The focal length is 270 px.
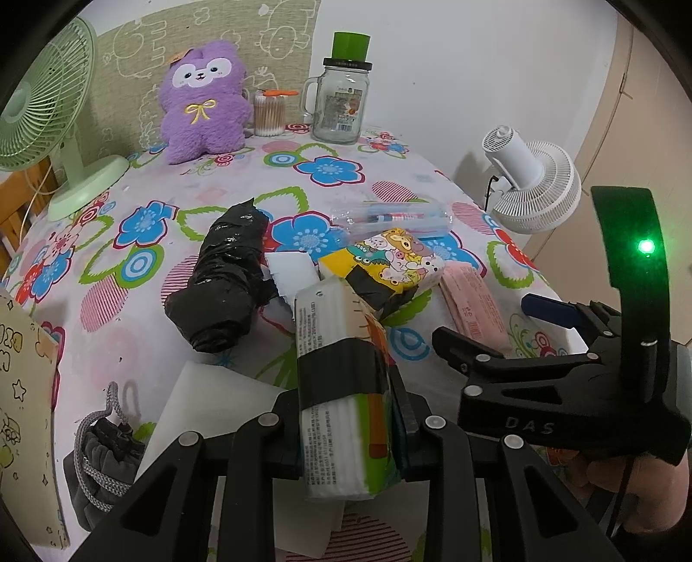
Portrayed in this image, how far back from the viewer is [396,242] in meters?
0.181

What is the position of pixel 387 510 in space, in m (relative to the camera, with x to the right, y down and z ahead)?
(0.018, 0.099, 0.097)

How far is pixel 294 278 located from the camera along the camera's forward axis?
155mm

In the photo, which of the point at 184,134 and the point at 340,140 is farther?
the point at 340,140

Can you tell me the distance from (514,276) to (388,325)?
153mm

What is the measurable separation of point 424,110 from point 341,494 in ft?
2.194

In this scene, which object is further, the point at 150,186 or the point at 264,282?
the point at 150,186

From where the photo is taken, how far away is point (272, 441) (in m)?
0.073

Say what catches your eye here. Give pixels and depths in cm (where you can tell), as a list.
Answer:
- grey drawstring pouch (104, 453)
- tissue pack (341, 388): 8.1 cm
- cotton-swab pot (270, 113): 33.1 cm
- purple plush toy (203, 99): 23.9 cm
- glass jar (341, 103)
- green fan (39, 117)

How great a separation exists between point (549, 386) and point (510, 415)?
0.070 ft

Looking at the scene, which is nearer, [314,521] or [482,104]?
[314,521]

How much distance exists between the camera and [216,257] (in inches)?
5.73

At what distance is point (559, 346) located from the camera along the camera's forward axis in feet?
0.581

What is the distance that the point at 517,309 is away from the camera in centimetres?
19.6

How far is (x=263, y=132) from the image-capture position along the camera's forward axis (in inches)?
14.00

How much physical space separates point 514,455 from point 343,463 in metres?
0.051

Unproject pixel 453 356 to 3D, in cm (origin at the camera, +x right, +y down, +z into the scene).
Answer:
(5.7, 3.0, 13.4)

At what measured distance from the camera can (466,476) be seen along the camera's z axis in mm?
53
